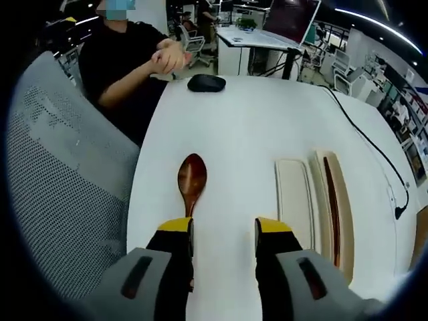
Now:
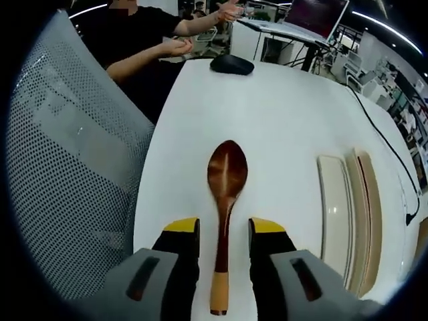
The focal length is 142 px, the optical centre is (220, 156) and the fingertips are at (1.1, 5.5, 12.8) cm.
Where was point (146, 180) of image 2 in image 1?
[134, 189]
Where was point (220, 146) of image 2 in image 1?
[186, 159]
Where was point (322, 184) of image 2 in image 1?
[278, 186]
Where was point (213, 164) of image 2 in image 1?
[181, 172]
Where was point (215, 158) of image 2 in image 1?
[183, 167]
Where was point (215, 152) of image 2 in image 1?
[183, 163]
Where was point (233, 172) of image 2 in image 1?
[195, 178]
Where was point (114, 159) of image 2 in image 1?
[110, 174]
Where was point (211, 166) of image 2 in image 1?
[180, 174]
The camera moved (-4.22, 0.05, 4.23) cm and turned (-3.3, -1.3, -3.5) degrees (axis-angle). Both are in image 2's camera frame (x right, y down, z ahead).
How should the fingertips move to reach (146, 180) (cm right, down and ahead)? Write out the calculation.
Same point in image 1: (134, 189)
Lens distortion: too large to triangulate
Depth by eye: about 14.1 cm
Right of the camera: about -8.3 cm
Down from the camera: about 2.7 cm
Offset = (right, down, depth) - fingertips = (-8.3, 2.7, 14.1) - (1.1, 5.5, 12.8) = (-9.4, -2.8, 1.3) cm
Would the fingertips close on that exact spot? no
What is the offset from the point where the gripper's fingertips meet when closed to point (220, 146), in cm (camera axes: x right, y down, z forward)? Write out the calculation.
Same point in image 1: (186, 159)
Lens distortion: small
With the camera's turn undone = (186, 159) rotated by (3.3, 1.3, 3.5) degrees = (189, 149)
Disparity in x = 189 - 220 = -31 px
Pixels from centre = 189 - 220 = -31 px
Depth = (focal length * move right - pixels from centre * move ahead) / disparity = (142 * (-4.22) - (-31) * 4.23) / (-31) = (-599.24 - (-131.13)) / (-31) = -468.11 / (-31) = 15.1 cm
Right of the camera = (x - centre x) * depth / focal length = (220 - 220) * 15.1 / 142 = 0.0 cm
Down from the camera = (y - centre y) * depth / focal length = (146 - 156) * 15.1 / 142 = -1.1 cm
Offset = (right, down, depth) - fingertips = (0.0, -1.1, 15.1) - (1.1, 5.5, 12.8) = (-1.1, -6.6, 2.3) cm
Would the fingertips close on that exact spot? no
